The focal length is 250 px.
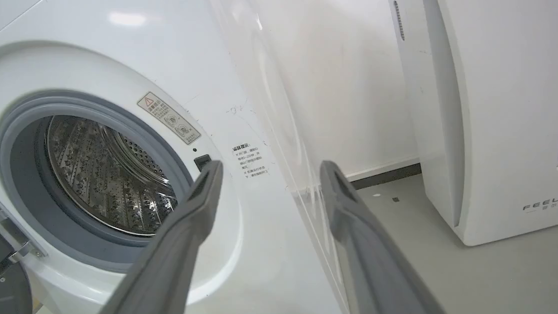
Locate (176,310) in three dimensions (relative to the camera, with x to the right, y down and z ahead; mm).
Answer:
(-26, 39, 61)

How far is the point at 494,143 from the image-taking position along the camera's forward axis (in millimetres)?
446

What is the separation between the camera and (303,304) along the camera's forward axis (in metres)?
0.429

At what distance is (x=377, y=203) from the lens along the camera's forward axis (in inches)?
32.71

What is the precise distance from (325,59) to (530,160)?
521mm

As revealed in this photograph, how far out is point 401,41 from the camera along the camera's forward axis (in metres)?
0.524

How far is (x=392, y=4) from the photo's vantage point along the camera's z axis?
500 millimetres

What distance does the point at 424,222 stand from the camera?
706 mm

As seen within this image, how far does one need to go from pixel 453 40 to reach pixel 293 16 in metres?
0.438

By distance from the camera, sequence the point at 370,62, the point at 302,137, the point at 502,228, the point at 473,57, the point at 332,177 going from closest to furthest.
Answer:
the point at 332,177, the point at 473,57, the point at 502,228, the point at 370,62, the point at 302,137

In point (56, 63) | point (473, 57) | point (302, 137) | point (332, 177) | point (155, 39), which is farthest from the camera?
point (302, 137)

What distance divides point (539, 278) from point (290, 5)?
847mm

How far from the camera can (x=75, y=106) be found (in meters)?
0.301

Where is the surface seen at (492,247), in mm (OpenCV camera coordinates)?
(493, 210, 577)

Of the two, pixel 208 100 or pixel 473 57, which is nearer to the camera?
pixel 208 100

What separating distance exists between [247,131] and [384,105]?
0.629 meters

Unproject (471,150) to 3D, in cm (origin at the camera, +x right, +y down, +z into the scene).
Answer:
(35.1, -1.2, 45.8)

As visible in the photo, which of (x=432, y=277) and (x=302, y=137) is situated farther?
(x=302, y=137)

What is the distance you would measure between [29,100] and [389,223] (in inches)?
33.03

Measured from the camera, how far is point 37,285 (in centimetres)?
45.8

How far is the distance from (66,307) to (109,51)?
557 mm

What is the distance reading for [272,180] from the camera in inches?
12.44

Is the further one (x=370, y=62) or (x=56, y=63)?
(x=370, y=62)
